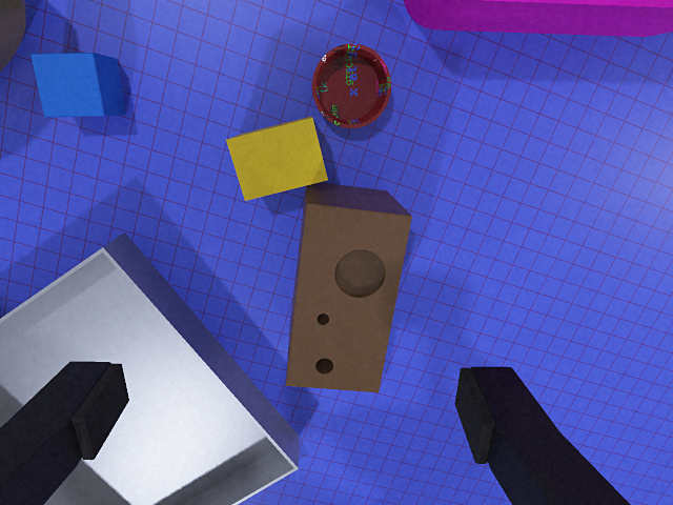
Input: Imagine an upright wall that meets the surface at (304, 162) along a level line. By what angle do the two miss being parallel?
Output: Approx. 90 deg.
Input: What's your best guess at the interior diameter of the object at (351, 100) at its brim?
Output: Approx. 3.6cm.
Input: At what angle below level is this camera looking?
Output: Approx. 72 deg.
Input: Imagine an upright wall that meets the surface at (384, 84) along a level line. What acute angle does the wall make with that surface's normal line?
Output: Approx. 81 deg.
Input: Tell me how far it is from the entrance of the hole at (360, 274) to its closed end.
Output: Approx. 0.4cm.
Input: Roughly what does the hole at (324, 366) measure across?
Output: Approx. 0.9cm.
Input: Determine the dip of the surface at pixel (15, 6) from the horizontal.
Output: Approx. 90 deg.
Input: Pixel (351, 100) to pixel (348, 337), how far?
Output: Approx. 12.6cm.
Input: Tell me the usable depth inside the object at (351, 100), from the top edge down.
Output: Approx. 1.7cm.
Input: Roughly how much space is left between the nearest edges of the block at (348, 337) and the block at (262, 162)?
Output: Approx. 0.4cm.
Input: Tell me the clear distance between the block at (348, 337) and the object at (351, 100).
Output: Approx. 3.2cm.
